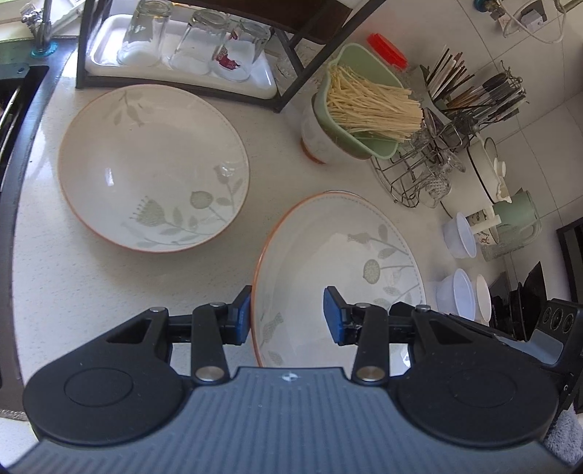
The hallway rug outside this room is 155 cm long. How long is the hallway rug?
The hallway rug is 155 cm long.
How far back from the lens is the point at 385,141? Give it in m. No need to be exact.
0.35 m.
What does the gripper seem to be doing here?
It seems to be picking up or setting down a plate on the kitchen counter.
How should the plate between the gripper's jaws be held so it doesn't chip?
Gently but firmly, by the rim
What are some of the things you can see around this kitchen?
Plates, glasses, a utensil rack, wooden sticks, cups
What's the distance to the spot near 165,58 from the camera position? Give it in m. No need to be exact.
0.29 m.
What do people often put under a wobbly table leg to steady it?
A folded piece of paper
